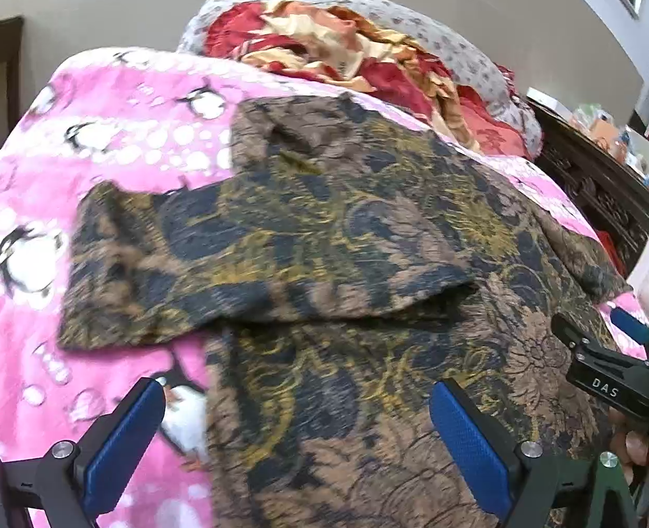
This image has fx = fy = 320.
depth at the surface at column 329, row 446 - 4.9 in
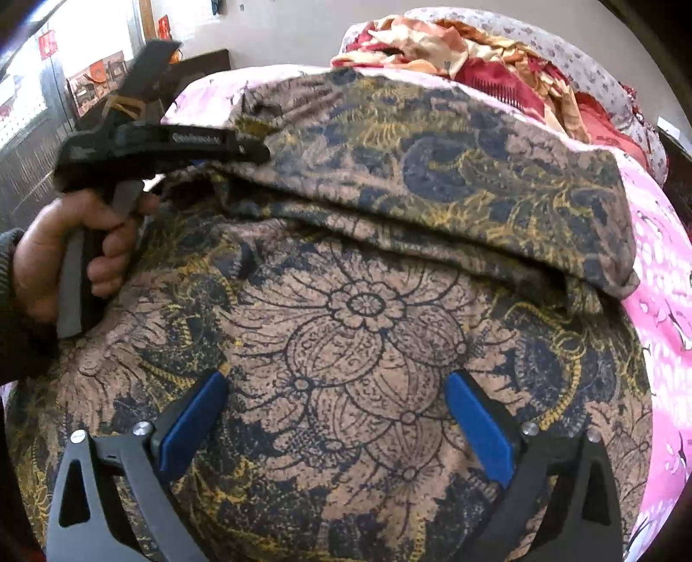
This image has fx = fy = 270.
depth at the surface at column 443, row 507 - 2.8 in
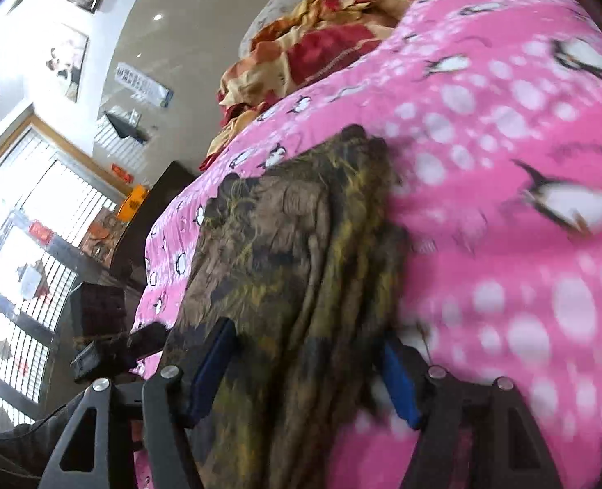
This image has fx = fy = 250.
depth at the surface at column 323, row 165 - 6.4 in
